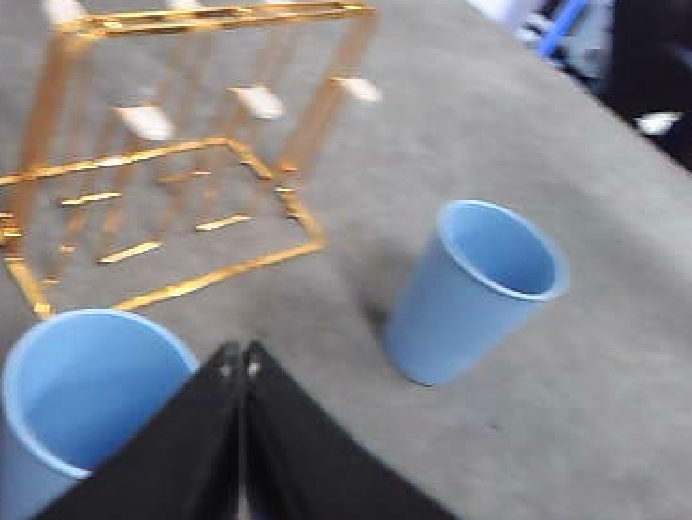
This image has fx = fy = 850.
left/right shift for the cup at pixel 453,283: right: 12.4 centimeters
